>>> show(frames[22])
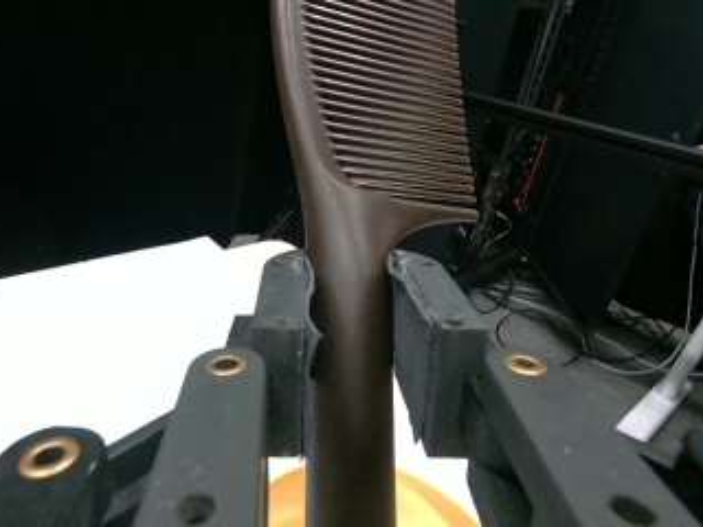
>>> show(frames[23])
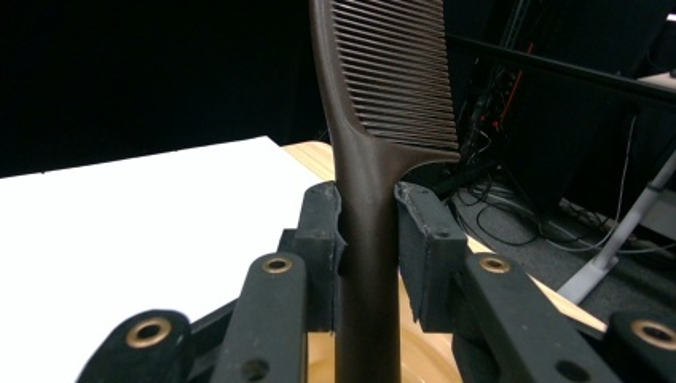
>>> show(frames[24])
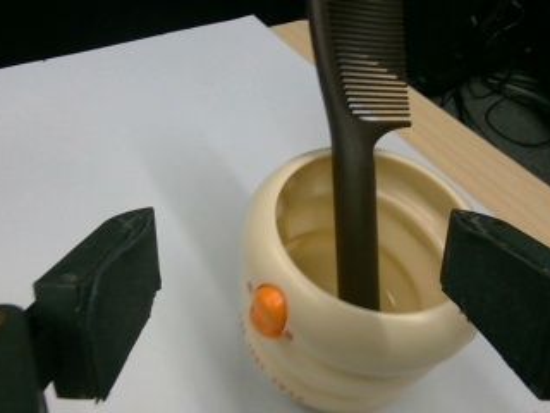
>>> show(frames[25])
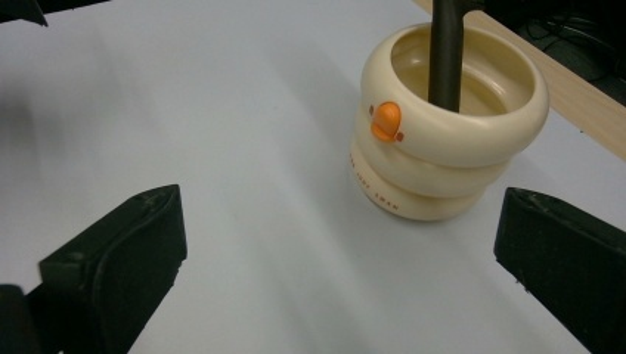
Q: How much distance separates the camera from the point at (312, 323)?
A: about 0.193 meters
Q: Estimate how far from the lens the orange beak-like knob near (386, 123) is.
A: about 0.165 meters
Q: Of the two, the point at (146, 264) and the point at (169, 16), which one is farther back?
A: the point at (169, 16)
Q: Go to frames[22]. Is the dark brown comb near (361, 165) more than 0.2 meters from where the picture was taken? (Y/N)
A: N
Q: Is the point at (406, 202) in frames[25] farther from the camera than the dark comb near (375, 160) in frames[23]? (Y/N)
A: Y
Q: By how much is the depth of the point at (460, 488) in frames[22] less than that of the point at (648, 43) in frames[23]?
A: 0.798 meters
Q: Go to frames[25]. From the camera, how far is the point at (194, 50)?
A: about 0.337 meters
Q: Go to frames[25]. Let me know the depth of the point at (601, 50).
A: about 1.360 meters
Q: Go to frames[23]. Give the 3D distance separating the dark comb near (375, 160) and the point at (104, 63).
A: about 0.850 meters
